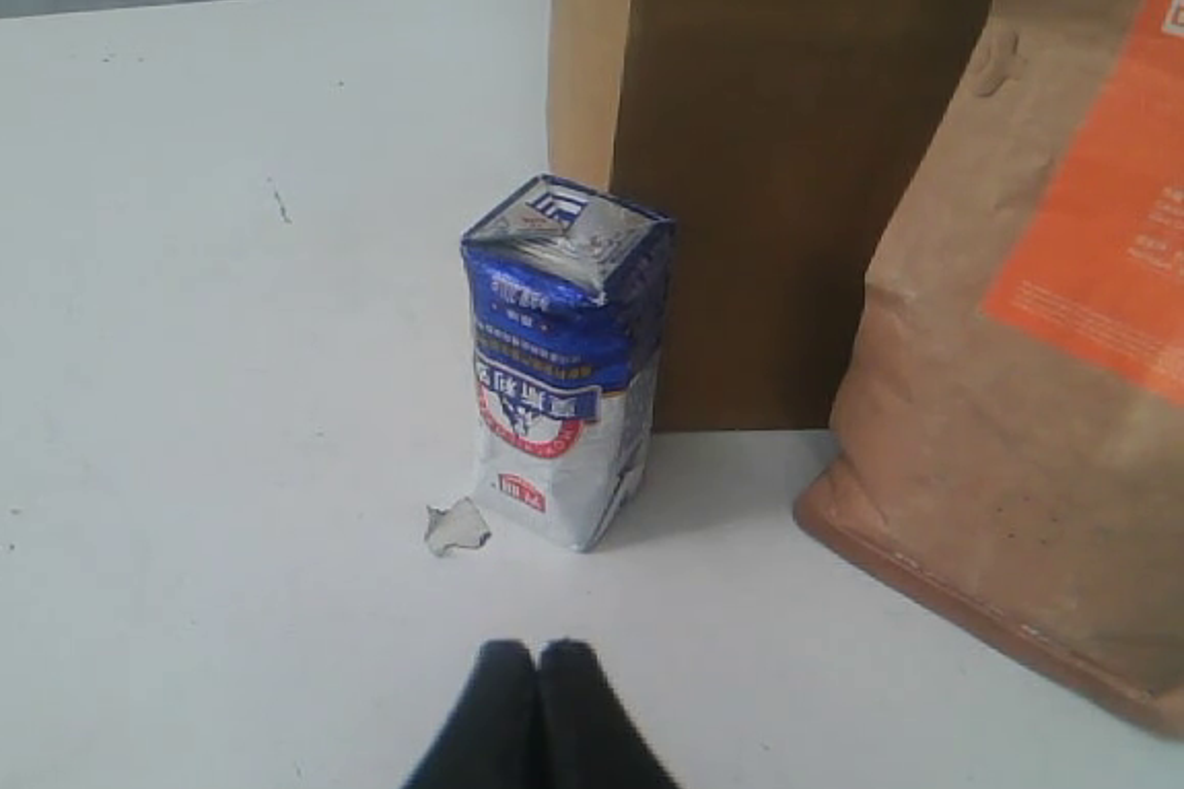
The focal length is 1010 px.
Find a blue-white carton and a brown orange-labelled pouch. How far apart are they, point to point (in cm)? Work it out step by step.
Blue-white carton: at (563, 357), depth ~ 26.2 cm
Brown orange-labelled pouch: at (1040, 326), depth ~ 24.7 cm
Offset across the image ~ 11.5 cm
Depth offset = 26.2 - 24.7 = 1.5 cm
Total distance = sqrt(offset across the image**2 + depth offset**2) = sqrt(11.5**2 + 1.5**2) = 11.6 cm
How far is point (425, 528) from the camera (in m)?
0.323
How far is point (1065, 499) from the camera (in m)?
0.258
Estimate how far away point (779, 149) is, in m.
0.281
